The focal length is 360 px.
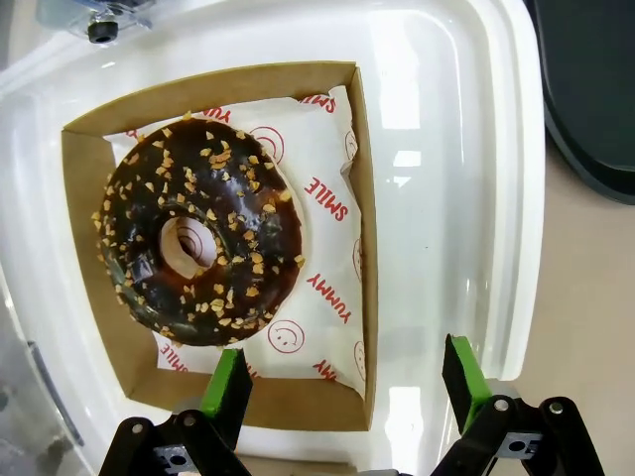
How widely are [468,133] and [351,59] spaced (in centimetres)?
5.3

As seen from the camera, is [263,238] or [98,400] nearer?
[263,238]

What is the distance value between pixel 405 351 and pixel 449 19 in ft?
0.479

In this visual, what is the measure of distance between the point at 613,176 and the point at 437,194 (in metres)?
0.089

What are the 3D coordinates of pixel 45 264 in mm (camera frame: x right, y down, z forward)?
(-174, 13, 183)

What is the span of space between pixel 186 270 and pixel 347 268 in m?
0.068

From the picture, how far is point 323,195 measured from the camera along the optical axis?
0.467 feet

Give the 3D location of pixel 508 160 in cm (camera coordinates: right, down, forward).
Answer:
(7.0, -3.0, 11.6)

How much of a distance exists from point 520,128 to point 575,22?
0.073 meters

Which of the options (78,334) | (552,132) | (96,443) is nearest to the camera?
(552,132)

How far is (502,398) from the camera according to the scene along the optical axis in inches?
3.65

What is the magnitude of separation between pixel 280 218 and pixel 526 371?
0.147 meters

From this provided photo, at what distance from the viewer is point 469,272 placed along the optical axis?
14.3cm

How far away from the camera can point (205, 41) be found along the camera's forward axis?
13.0 centimetres

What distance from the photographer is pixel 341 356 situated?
0.164 m

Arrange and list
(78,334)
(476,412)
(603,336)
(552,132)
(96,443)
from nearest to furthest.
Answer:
(476,412), (552,132), (603,336), (78,334), (96,443)

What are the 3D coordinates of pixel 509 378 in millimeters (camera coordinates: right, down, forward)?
(83, 58, 132)

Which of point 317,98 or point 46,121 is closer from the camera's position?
point 317,98

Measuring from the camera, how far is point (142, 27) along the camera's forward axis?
11.7 centimetres

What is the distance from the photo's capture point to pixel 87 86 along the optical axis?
5.77 inches

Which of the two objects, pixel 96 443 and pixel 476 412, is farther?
pixel 96 443

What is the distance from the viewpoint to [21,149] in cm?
16.5

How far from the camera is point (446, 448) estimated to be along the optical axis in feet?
0.563
